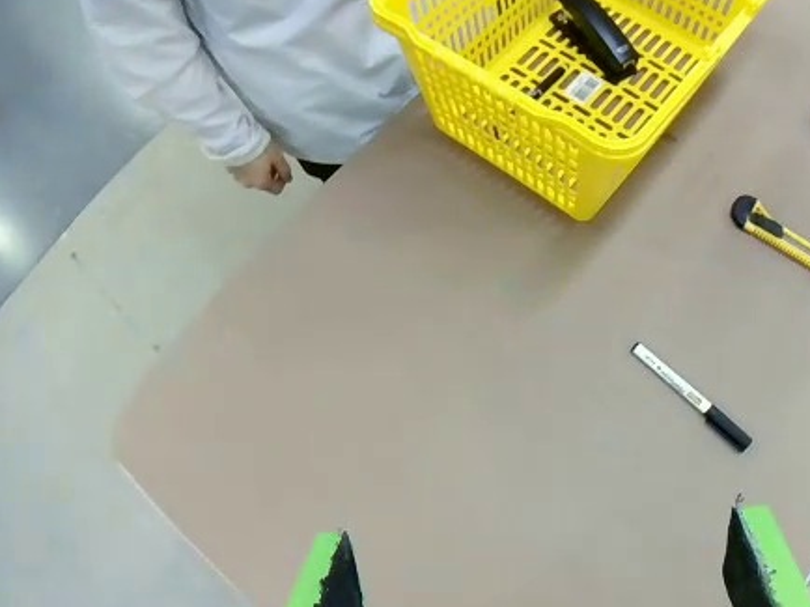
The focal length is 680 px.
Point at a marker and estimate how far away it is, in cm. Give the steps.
Position in the image: (687, 396)
Endpoints: (634, 345), (747, 446)
Size in pixels = √((747 - 634)² + (446 - 345)²) = 152 px
Physical size ≈ 13.7 cm
Depth = focal length × physical size / size in pixels = 680 × 13.7 / 152 = 61.3 cm
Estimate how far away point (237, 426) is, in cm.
58.1
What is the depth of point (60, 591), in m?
1.319
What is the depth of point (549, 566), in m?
0.543
